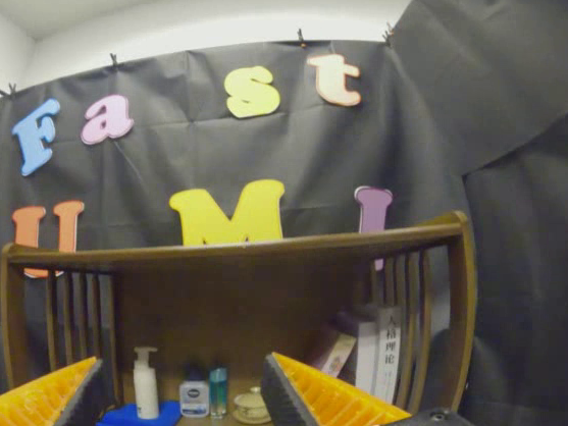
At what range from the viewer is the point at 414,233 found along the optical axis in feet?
0.989

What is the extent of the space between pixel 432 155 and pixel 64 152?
1.214m

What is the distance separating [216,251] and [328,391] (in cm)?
19.9

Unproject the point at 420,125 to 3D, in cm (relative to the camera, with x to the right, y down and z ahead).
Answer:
(46.5, -31.6, 96.5)

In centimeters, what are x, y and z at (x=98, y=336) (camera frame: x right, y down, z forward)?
(-32.6, 26.5, 49.0)

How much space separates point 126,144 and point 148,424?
3.023 ft

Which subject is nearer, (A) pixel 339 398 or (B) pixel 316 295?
(A) pixel 339 398

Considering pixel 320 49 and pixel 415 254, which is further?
pixel 320 49

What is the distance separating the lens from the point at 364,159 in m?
0.962

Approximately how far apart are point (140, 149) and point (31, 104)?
65.2 centimetres

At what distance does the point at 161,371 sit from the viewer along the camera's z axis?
1.860ft

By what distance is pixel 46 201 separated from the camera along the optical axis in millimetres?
883

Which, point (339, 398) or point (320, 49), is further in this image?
point (320, 49)

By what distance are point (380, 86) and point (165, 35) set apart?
4.422 ft

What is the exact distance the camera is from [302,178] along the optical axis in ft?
3.057

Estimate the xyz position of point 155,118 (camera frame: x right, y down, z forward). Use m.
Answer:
(-0.405, -0.366, 0.986)

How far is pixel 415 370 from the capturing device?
0.420 m

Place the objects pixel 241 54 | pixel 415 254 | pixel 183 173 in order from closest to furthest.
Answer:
pixel 415 254 < pixel 183 173 < pixel 241 54

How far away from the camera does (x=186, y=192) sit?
910 millimetres

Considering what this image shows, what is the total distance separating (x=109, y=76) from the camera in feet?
3.453

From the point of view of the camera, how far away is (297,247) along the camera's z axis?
29.2 cm

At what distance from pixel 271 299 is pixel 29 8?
285.8cm

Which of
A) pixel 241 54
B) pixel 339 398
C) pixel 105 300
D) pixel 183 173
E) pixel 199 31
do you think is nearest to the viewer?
pixel 339 398
